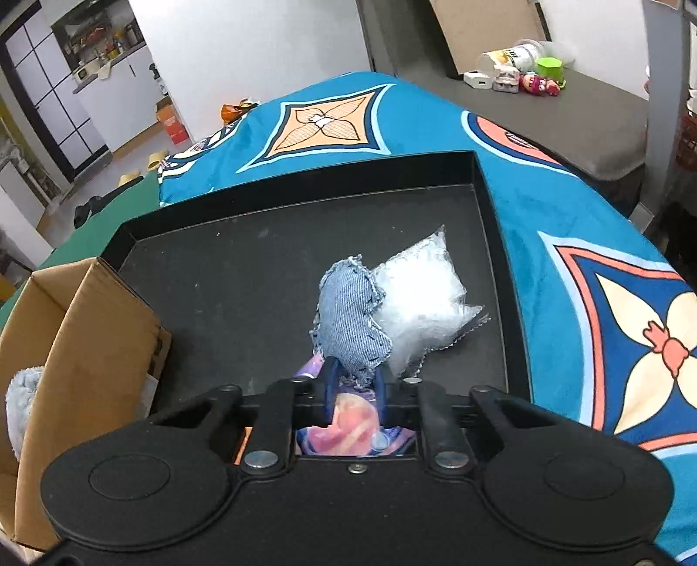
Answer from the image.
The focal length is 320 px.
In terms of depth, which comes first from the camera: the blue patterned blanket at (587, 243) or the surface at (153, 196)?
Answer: blue patterned blanket at (587, 243)
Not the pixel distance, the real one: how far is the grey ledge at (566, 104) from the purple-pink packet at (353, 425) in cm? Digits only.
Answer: 55.6
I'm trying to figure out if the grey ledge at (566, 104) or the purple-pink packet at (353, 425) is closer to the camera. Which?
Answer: purple-pink packet
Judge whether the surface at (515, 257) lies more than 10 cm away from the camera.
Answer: Yes
